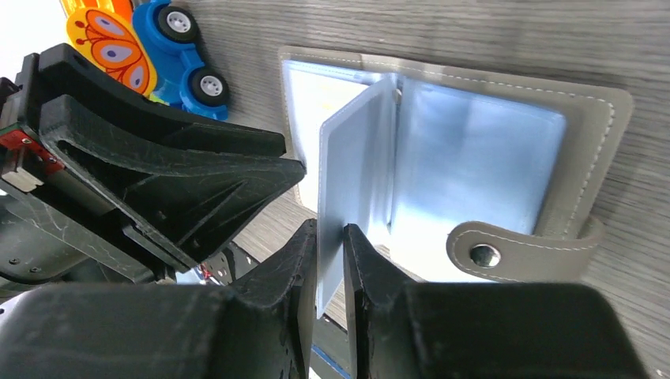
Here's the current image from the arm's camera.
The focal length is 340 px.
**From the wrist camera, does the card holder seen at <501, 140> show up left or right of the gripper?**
Right

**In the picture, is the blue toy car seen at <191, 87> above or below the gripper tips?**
Above

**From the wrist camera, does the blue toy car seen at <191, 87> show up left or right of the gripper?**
Left

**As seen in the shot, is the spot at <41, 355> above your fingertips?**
No

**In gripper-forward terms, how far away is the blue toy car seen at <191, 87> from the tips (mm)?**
Approx. 120 mm

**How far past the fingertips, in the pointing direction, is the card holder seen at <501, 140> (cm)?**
Approx. 1.3 cm

